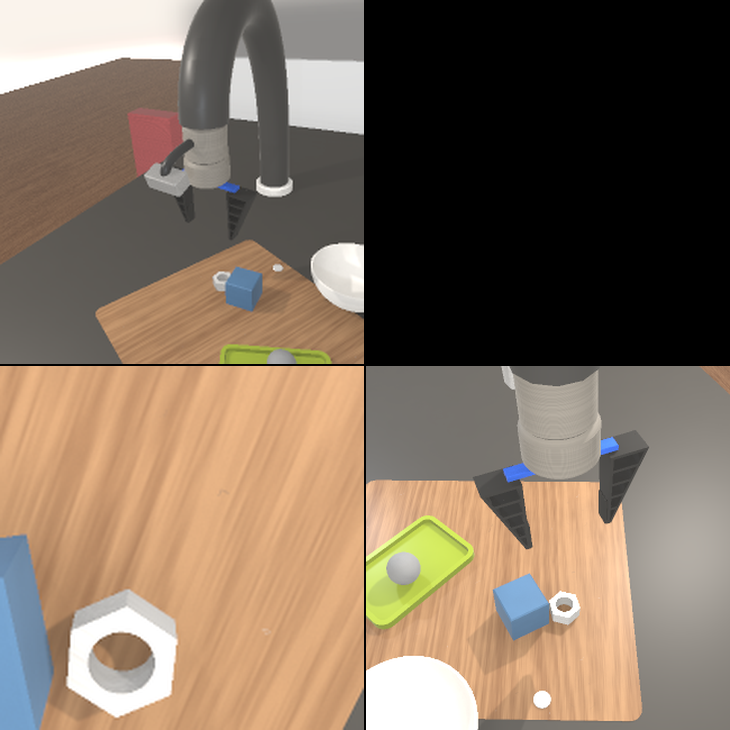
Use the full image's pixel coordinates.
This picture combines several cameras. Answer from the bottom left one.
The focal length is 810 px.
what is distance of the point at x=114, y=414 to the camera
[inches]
9.6 inches
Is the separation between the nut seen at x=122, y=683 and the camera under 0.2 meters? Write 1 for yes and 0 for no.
0
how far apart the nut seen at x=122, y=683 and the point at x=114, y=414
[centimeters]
8.4 centimeters
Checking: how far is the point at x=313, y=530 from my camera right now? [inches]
10.1 inches
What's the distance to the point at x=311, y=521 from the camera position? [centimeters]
25.6 centimeters
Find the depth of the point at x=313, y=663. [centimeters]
26.9 centimeters
